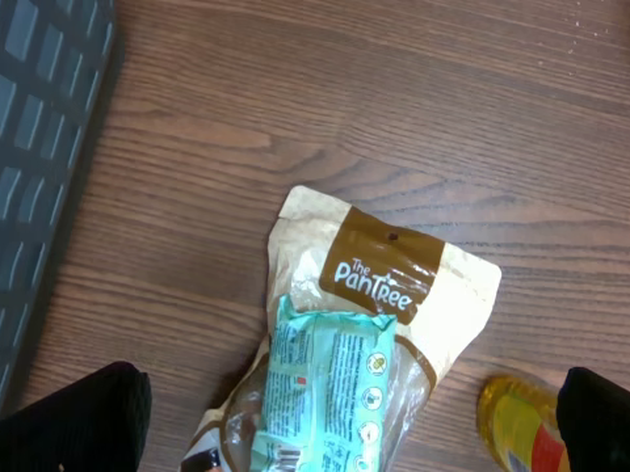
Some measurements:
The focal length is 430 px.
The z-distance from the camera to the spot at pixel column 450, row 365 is 0.300 meters.
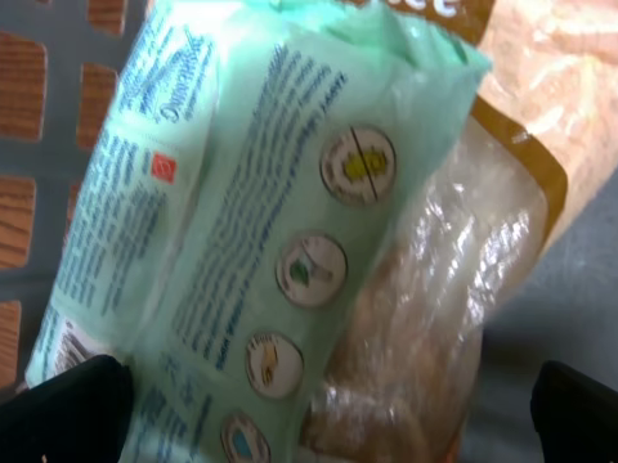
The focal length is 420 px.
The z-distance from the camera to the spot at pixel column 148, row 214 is 0.091 meters.
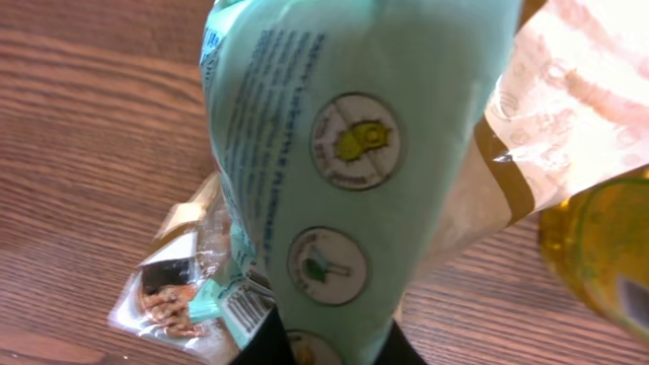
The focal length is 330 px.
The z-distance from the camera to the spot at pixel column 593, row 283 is 0.118 meters.
